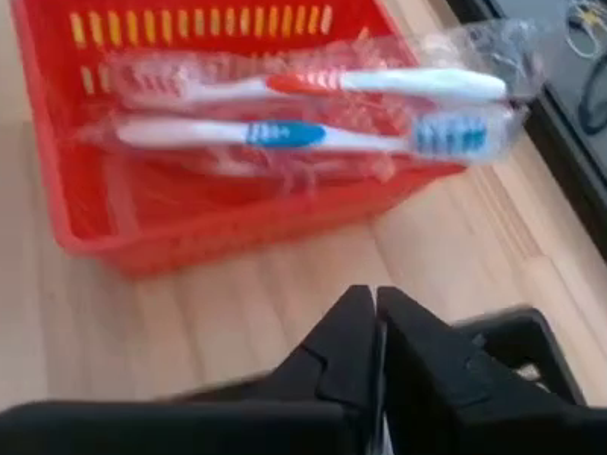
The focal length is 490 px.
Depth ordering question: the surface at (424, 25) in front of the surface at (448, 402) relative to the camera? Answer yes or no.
no
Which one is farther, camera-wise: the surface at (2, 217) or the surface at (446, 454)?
the surface at (2, 217)
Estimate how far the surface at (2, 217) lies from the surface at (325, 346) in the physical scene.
roughly 17.2 centimeters
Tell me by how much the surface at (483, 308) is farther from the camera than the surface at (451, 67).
roughly 4.9 centimeters
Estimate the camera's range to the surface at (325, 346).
roughly 7.5 centimeters
